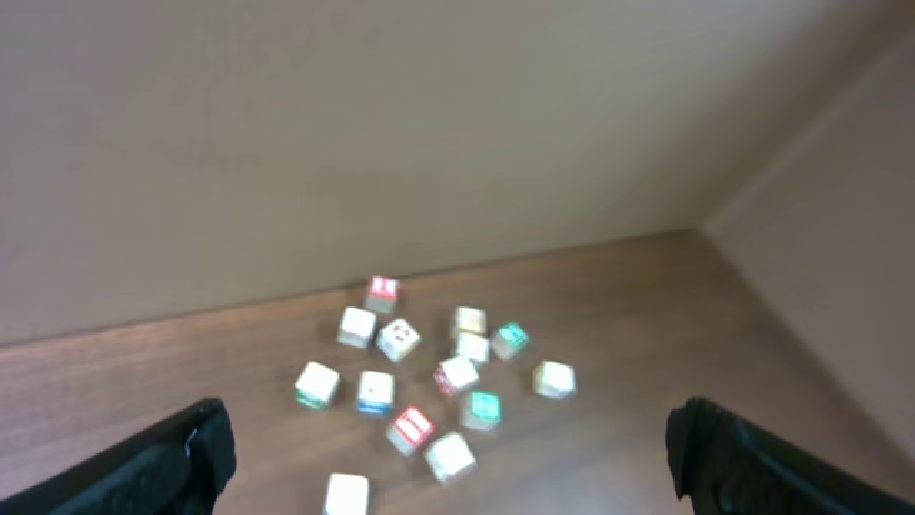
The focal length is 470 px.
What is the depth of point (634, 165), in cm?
63.8
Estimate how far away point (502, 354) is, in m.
0.57
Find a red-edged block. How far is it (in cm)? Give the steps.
Location: (411, 429)
Edge pixels: (395, 445), (424, 416)
Size in pixels = √((424 − 395)² + (445 − 416)²) = 41 px
Physical size ≈ 4.0 cm
Distance from the camera = focal length × physical size / size in pixels = 470 × 4.0 / 41 = 45.9 cm
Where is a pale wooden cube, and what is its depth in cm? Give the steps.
Location: (358, 324)
Edge pixels: (352, 345), (361, 309)
Size in pixels = √((361 − 352)² + (345 − 309)²) = 37 px
Physical size ≈ 4.0 cm
Distance from the camera = focal length × physical size / size in pixels = 470 × 4.0 / 37 = 50.8 cm
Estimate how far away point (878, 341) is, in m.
0.71
